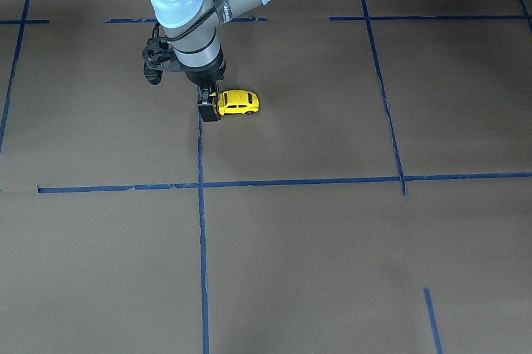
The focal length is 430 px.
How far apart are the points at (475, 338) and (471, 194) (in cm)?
26.3
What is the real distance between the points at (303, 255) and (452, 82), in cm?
52.3
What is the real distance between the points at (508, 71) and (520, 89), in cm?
5.0
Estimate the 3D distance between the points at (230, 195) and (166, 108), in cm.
23.0
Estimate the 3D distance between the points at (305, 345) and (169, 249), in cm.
28.6
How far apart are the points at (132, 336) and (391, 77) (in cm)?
74.4
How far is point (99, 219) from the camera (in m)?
0.801
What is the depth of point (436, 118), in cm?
91.7
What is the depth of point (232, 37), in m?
0.975
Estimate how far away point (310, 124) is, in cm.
89.6
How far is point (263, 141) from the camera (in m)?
0.877
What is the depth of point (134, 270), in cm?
76.3
